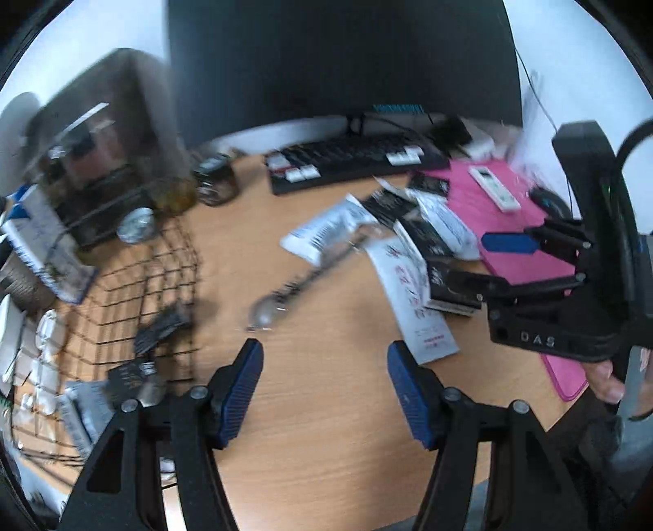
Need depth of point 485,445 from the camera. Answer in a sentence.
The camera is separated from point 485,445 by 147 millimetres.

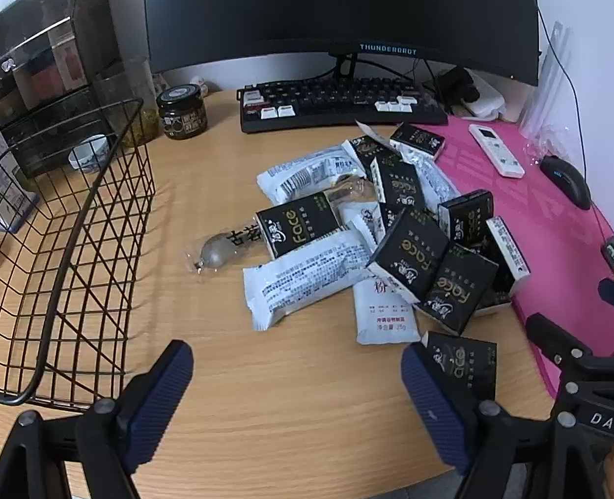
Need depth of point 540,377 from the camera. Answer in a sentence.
The camera is separated from point 540,377 by 190 millimetres.

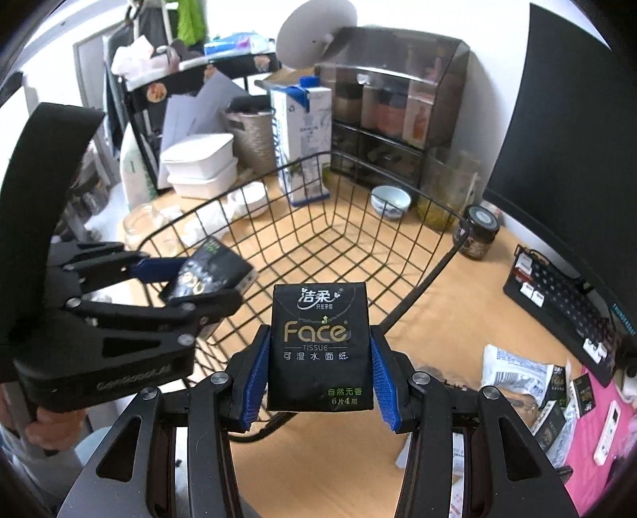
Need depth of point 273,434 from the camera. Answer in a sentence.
The camera is separated from point 273,434 by 193 millimetres.

